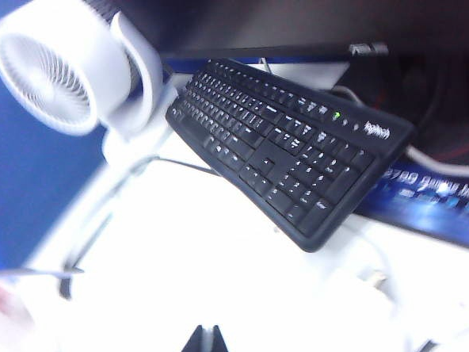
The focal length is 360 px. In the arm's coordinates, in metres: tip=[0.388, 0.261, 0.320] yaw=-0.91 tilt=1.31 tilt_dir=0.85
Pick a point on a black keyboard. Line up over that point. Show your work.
Black keyboard: at (284, 151)
Where the gripper would land: below the image
Offset right in the image ≈ -0.061 m
Offset up in the image ≈ 0.262 m
Image right, in the arm's axes = (cos(yaw), sin(yaw)) = (cos(-0.91), sin(-0.91)) = (0.614, -0.790)
Image up, in the arm's axes = (-sin(yaw), cos(yaw)) = (0.790, 0.614)
Move = offset right × image right + offset up × image up = -0.061 × (0.614, -0.790) + 0.262 × (0.790, 0.614) = (0.170, 0.209) m
Target = tip + move = (0.388, 0.261) + (0.170, 0.209) = (0.558, 0.470) m
Length of the move = √(0.170² + 0.209²) = 0.269 m
Lined up to begin with (within 0.02 m)? 0.269 ≥ 0.02, so no
